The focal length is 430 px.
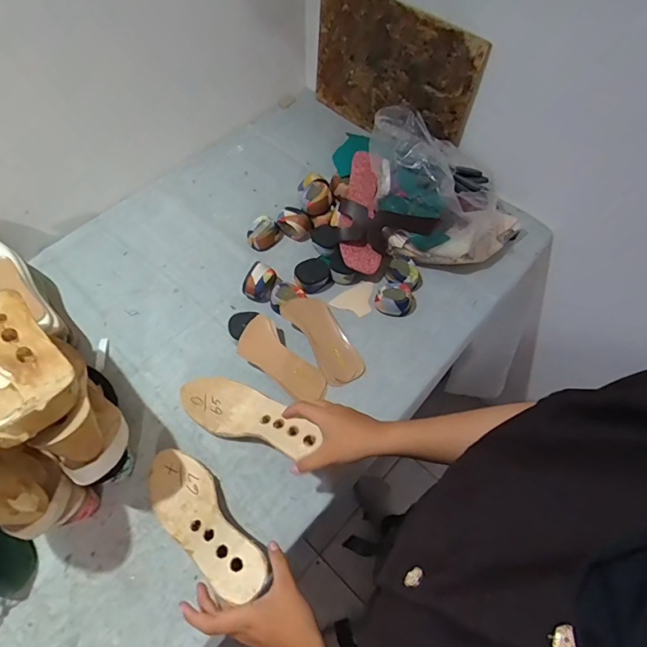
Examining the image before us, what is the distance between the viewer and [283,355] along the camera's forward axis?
0.68 m

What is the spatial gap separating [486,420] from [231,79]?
846 mm

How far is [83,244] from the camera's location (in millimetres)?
808

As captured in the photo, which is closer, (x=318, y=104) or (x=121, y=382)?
(x=121, y=382)

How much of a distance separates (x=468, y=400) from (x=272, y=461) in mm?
729

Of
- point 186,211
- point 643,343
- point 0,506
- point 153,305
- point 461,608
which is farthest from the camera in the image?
point 643,343

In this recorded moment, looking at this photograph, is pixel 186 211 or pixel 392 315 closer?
pixel 392 315

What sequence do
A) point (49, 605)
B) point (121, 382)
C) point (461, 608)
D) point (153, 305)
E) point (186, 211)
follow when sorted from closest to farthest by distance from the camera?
point (461, 608), point (49, 605), point (121, 382), point (153, 305), point (186, 211)

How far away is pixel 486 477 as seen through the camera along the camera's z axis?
1.015 feet

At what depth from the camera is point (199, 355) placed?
700 mm

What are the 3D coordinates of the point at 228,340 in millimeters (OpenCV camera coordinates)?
(-157, 28, 708)

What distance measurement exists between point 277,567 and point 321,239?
523 millimetres

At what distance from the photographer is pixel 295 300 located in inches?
27.81

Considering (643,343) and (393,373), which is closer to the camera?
(393,373)

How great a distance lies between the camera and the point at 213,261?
0.79m

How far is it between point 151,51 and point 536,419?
0.92m

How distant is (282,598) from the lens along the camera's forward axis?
0.45m

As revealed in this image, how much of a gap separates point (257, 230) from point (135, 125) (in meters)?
0.33

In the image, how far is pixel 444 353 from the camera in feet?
2.34

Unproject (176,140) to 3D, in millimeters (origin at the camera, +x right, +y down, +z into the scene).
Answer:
(-309, -385, 903)

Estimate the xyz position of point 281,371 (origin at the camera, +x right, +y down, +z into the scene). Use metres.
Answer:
(-0.066, 0.075, 0.675)

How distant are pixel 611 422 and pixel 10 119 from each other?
87.7 centimetres

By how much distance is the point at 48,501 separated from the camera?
462 mm
